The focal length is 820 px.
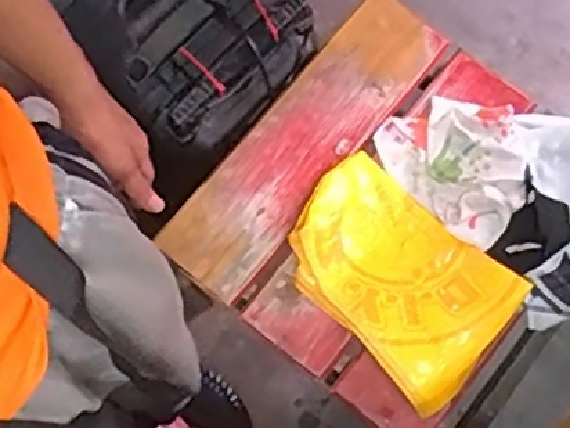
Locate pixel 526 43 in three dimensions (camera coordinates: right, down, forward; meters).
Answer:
(0.418, -0.295, 1.405)

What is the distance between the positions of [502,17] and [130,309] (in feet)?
3.56

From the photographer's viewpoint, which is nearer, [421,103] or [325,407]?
[421,103]

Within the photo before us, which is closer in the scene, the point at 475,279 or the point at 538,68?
the point at 475,279

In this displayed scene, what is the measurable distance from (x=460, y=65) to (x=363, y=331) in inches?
13.27

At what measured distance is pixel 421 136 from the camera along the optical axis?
0.91m

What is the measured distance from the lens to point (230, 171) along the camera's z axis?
92.5cm

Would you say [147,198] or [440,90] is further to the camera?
[440,90]

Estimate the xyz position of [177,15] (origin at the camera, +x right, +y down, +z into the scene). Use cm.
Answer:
(-11.6, -21.5, 91.1)

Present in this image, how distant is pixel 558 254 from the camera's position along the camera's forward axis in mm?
834

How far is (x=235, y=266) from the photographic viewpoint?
87.7cm

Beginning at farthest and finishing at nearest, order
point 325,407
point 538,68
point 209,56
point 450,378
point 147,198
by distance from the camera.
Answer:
point 538,68, point 325,407, point 209,56, point 450,378, point 147,198

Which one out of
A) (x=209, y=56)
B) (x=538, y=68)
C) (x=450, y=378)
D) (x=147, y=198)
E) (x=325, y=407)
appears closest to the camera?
(x=147, y=198)

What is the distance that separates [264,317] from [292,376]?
393mm

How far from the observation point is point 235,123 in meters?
0.94

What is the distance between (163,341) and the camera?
2.047 ft

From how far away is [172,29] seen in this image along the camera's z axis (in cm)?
91.3

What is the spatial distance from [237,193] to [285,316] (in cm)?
14.8

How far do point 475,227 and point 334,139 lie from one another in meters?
0.19

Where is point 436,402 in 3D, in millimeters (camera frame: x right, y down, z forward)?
(154, 191, 813)

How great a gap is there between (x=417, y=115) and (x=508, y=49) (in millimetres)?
569

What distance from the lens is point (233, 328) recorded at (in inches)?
50.14

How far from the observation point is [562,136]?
2.914 feet
